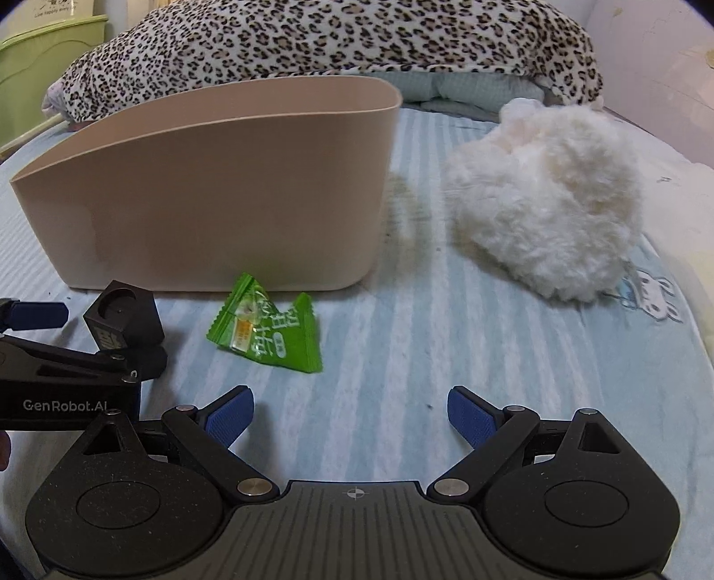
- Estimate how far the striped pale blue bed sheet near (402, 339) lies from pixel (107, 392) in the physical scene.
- Best guess: 0.157 metres.
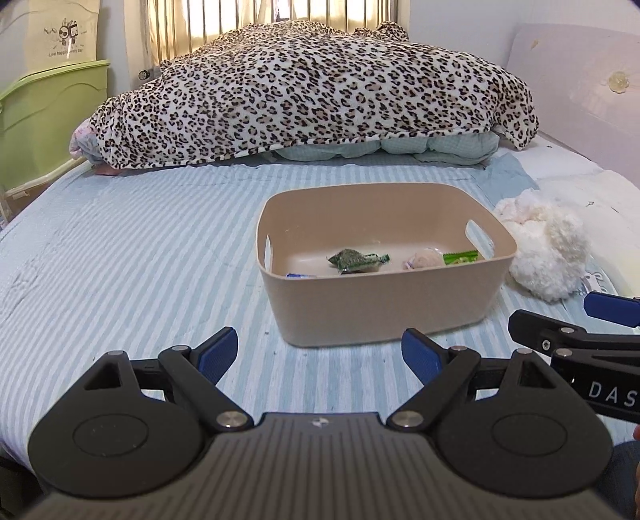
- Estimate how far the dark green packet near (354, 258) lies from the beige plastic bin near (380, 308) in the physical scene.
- Best guess: 0.147 metres.
